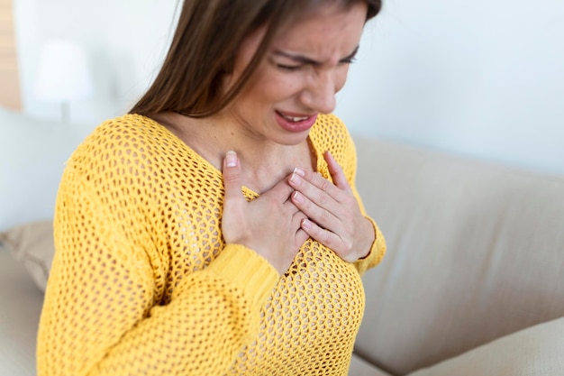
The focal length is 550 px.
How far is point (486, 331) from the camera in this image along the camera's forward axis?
1.20m

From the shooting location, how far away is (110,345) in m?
0.67

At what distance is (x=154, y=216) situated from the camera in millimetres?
723

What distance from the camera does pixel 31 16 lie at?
295 cm

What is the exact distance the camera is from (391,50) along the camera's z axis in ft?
5.19

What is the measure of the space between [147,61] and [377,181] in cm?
140

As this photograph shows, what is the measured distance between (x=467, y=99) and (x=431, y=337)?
62cm

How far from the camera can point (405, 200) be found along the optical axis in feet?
4.68

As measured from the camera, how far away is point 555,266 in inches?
44.8

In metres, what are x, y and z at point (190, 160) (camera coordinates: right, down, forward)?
(-0.13, -0.04, 0.79)

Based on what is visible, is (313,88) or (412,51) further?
(412,51)

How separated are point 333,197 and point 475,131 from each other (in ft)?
2.33

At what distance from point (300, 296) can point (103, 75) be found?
229cm

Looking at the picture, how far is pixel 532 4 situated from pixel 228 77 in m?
0.91

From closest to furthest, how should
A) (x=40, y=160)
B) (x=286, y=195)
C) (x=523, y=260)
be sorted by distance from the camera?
(x=286, y=195)
(x=523, y=260)
(x=40, y=160)

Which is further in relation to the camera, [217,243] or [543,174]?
[543,174]

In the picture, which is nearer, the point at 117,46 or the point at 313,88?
the point at 313,88

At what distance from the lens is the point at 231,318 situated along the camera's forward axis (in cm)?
71

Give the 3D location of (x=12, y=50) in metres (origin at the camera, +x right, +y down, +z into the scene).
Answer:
(-1.51, -0.77, 3.06)

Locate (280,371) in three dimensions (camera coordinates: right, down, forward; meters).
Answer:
(0.00, 0.28, 0.83)

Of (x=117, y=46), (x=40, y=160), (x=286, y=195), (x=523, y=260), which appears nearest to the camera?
(x=286, y=195)

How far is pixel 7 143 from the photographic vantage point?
69.3 inches

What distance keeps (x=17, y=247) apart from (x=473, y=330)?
1.27 metres
